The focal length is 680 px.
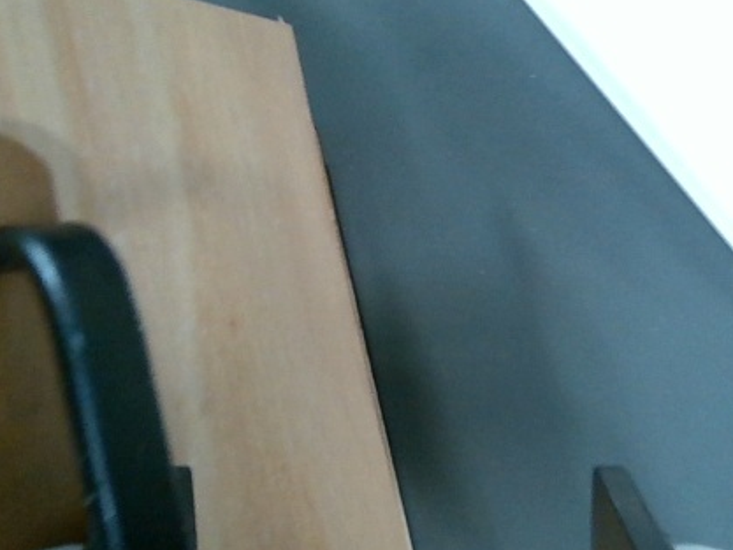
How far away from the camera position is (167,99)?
0.648ft

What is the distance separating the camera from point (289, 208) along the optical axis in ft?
0.73

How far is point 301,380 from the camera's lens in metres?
0.21

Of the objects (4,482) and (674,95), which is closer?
(4,482)

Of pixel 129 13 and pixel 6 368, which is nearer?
pixel 6 368

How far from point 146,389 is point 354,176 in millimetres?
317

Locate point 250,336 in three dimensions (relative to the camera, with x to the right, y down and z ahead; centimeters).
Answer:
(-3.3, 1.8, 19.9)

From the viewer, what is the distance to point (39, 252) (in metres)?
0.11

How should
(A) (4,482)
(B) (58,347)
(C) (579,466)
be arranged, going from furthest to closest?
(C) (579,466) → (A) (4,482) → (B) (58,347)

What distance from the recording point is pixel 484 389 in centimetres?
38.5

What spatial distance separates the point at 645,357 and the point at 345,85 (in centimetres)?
23.4

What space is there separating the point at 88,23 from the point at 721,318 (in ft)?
0.92

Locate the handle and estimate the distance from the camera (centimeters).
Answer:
(95, 354), 10.6 centimeters

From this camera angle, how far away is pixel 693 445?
0.32 m

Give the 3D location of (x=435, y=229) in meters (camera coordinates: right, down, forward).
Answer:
(0.040, -0.026, 0.389)

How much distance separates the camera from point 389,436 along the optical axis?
431 millimetres

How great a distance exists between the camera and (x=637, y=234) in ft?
1.05

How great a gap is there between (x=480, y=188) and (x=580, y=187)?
0.187 ft
